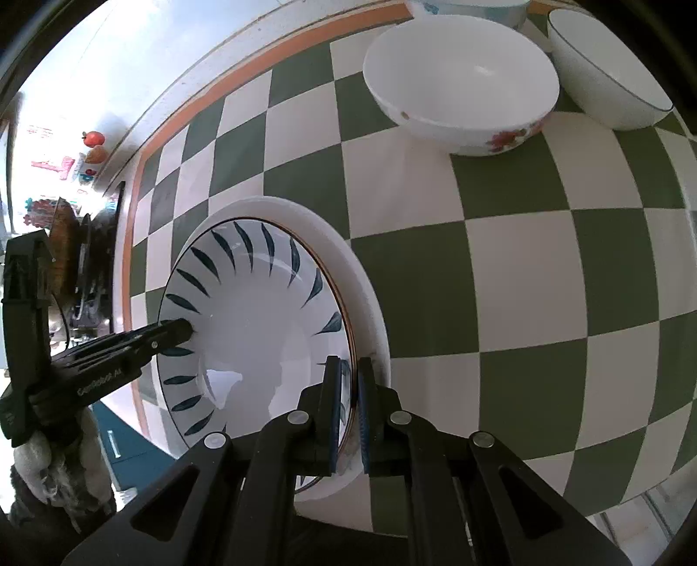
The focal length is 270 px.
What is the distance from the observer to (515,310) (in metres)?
0.137

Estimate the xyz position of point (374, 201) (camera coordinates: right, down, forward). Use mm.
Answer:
(18, -62, 172)

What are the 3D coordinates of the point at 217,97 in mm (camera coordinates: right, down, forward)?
(-172, -259, 254)

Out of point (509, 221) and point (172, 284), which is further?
point (172, 284)

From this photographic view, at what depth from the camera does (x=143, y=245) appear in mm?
297

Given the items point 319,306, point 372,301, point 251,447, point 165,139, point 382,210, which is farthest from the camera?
point 165,139

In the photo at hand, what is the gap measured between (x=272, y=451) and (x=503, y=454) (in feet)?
0.211

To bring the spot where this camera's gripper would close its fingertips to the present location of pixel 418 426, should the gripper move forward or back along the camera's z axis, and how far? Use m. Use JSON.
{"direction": "back", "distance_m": 0.056}

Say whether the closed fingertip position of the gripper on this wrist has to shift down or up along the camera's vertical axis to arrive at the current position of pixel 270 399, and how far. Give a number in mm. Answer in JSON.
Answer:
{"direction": "down", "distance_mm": 32}

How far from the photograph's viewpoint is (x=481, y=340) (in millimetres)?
145

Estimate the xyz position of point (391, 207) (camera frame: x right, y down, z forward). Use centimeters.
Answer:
(2.9, -5.6, 16.8)

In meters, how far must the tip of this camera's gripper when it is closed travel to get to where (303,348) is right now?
0.036

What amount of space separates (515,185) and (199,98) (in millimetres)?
415

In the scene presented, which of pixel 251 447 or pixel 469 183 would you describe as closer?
pixel 251 447

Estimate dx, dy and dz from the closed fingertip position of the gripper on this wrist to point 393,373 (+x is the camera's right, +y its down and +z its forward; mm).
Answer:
(28, 14, 36)

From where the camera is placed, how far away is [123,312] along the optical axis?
324 mm

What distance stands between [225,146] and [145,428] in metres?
0.432

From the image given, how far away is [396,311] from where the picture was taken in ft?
0.544

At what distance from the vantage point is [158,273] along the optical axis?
0.274m

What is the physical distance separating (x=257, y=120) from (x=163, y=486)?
0.941ft

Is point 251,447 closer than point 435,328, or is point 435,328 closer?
point 251,447

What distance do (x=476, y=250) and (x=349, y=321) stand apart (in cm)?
9.0

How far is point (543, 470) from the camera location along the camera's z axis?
0.119 m

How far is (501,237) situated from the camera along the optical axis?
0.141 m

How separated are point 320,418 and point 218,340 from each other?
0.130 metres

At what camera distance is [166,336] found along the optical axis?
16.1cm

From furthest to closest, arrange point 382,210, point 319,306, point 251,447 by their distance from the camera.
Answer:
point 382,210
point 319,306
point 251,447
